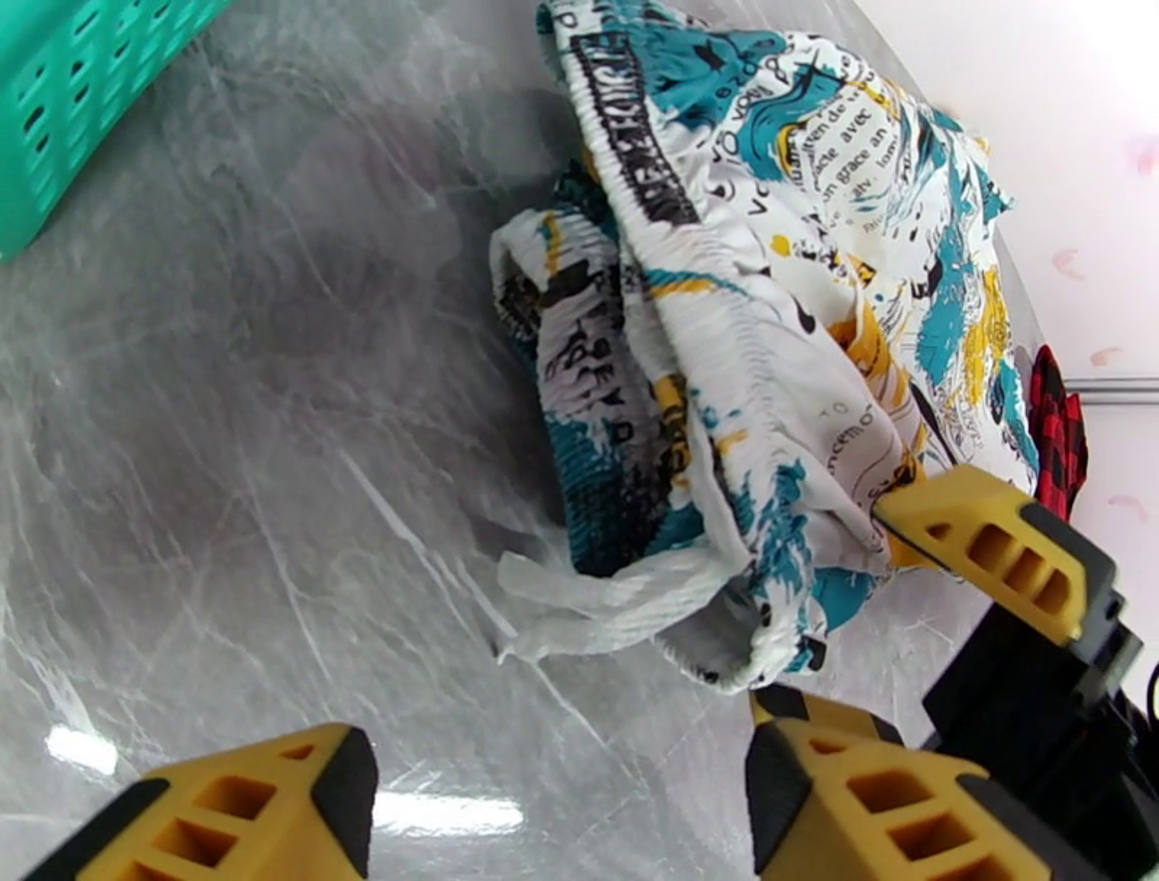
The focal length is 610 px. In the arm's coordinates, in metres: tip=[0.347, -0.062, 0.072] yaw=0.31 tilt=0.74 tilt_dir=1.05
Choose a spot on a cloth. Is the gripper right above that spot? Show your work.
Cloth: at (754, 310)
Spot straight below the gripper: (425, 645)
Error right in the picture ≈ 0.062 m
Error up in the picture ≈ 0.083 m
Picture right, in the arm's axes = (cos(yaw), sin(yaw)) = (cos(0.31), sin(0.31)) = (0.952, 0.305)
Picture up, in the arm's axes = (-sin(yaw), cos(yaw)) = (-0.305, 0.952)
Move = error right * picture right + error up * picture up = 0.062 * (0.952, 0.305) + 0.083 * (-0.305, 0.952) = (0.034, 0.098) m
Target = tip + move = (0.347, -0.062) + (0.034, 0.098) = (0.381, 0.036) m
Length of the move = sqrt(0.034^2 + 0.098^2) = 0.104 m
Lined up (within 0.02 m)? 0.104 >= 0.02, so no
